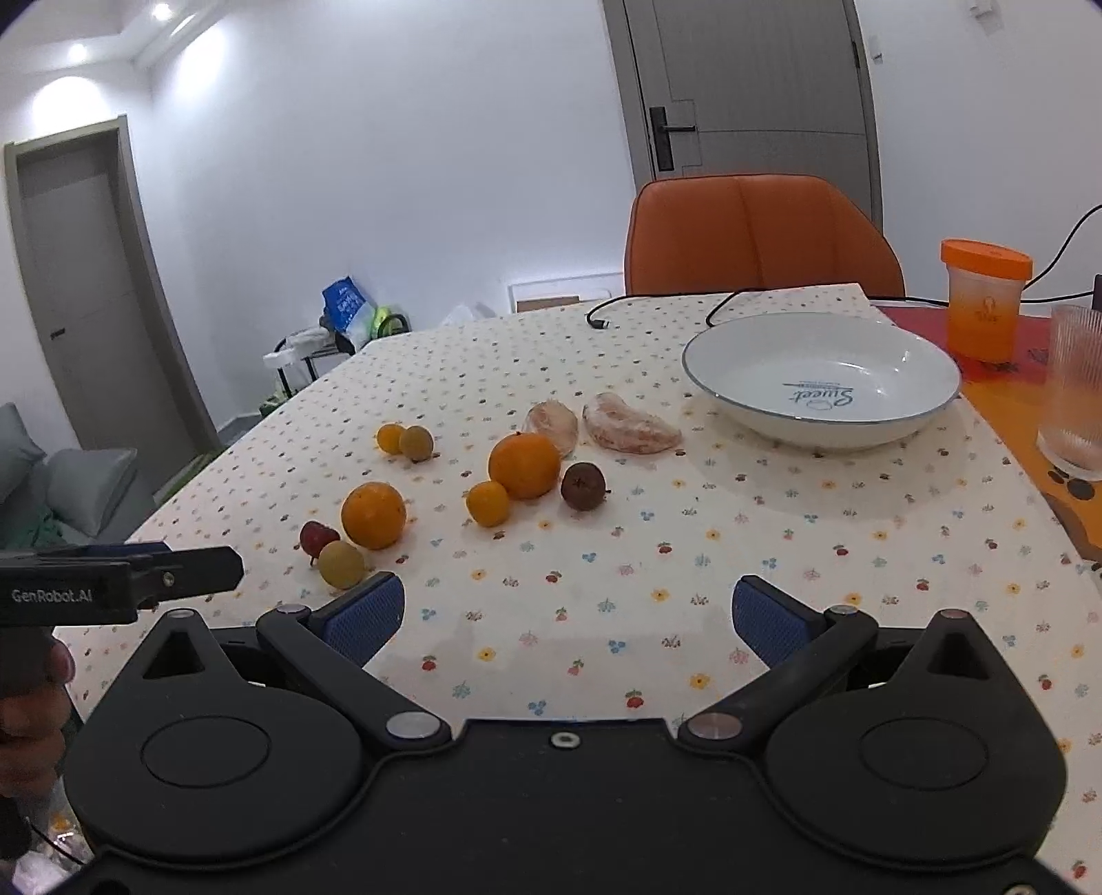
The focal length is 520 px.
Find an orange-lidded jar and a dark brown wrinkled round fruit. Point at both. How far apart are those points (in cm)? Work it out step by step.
Orange-lidded jar: at (989, 277), depth ≈ 33.2 cm
Dark brown wrinkled round fruit: at (583, 482), depth ≈ 28.6 cm
Difference in the image plane ≈ 42.0 cm
Depth difference = 33.2 − 28.6 = 4.6 cm
Straight-line distance = √(difference in the image plane² + depth difference²) = √(42.0² + 4.6²) = 42.3 cm
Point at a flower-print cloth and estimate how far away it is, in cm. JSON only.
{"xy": [564, 613], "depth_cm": 22.8}
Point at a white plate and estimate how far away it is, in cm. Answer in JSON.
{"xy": [809, 380], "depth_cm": 37.6}
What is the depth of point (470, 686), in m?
0.199
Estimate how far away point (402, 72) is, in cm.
151.4
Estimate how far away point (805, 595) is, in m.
0.209
